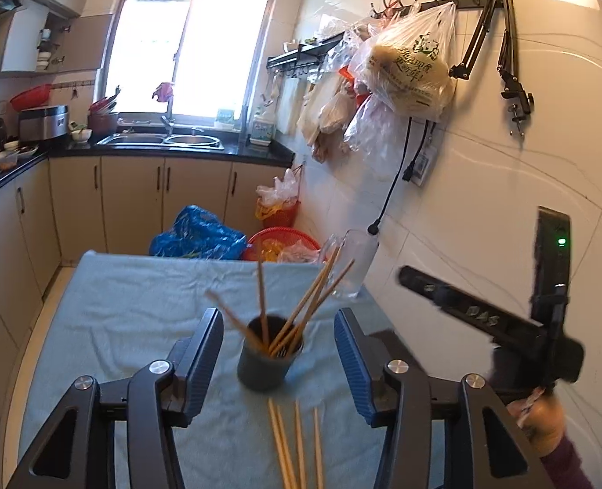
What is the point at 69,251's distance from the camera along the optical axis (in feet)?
4.010

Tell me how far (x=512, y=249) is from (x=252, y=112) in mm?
1747

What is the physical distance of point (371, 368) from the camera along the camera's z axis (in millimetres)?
78

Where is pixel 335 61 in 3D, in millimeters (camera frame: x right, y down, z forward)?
(130, -628, 774)

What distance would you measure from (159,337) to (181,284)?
150 mm

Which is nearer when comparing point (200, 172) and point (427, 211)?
point (427, 211)

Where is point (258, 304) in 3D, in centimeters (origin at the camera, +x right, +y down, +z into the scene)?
(-8.6, 12.2, 53.4)

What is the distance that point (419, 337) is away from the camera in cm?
65.6

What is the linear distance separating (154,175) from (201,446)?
133.4 cm

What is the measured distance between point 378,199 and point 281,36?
155.2cm

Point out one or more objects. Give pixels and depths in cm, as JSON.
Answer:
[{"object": "light blue cloth", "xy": [128, 303], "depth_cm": 42.2}, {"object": "dark grey cup", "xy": [264, 369], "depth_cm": 33.0}, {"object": "red basket", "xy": [284, 237], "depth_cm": 110.3}, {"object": "blue bag", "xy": [198, 233], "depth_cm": 90.8}]

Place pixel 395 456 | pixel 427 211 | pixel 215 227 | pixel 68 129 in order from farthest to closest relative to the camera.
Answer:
1. pixel 68 129
2. pixel 215 227
3. pixel 427 211
4. pixel 395 456

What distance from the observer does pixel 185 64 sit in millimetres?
1468

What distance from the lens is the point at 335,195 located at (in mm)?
1083

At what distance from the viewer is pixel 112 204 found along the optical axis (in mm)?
1215

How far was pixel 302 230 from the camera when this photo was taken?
1.362m

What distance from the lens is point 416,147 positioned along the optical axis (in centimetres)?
67.1

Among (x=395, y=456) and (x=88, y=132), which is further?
(x=88, y=132)
